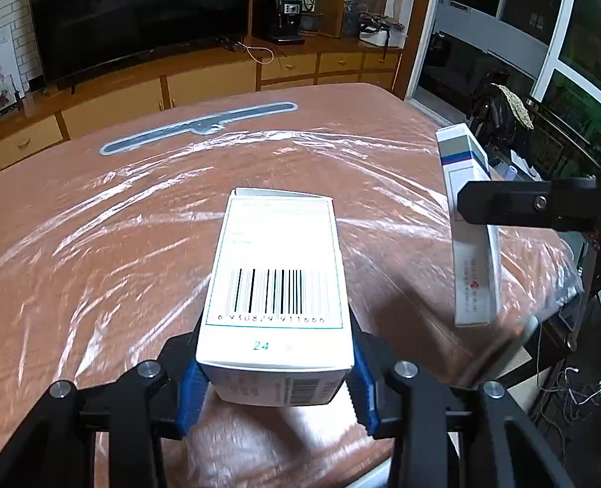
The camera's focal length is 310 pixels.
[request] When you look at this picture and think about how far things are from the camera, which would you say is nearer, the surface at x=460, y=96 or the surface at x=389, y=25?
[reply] surface at x=389, y=25
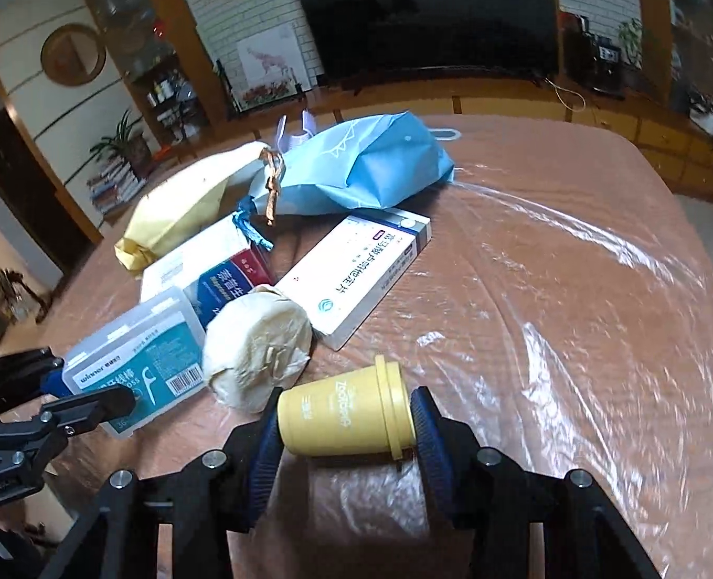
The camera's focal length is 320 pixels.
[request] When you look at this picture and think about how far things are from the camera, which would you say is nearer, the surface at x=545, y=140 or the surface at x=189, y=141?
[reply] surface at x=545, y=140
